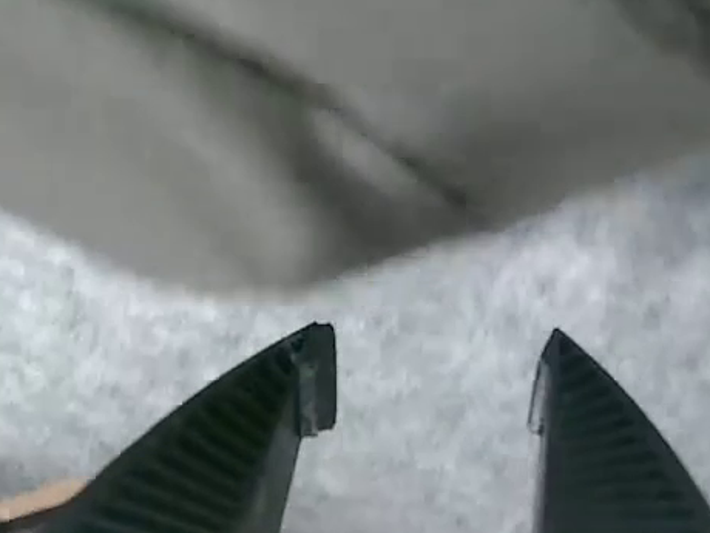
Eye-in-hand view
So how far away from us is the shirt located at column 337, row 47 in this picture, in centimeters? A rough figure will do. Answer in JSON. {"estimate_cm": 12}
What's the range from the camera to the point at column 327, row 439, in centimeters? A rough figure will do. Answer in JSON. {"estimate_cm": 19}
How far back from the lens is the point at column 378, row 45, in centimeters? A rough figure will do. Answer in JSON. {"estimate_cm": 12}
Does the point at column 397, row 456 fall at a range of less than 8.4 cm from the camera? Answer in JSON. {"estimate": false}
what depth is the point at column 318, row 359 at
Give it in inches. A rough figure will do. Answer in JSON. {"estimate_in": 5}
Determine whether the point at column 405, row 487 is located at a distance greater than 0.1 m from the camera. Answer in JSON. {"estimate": true}
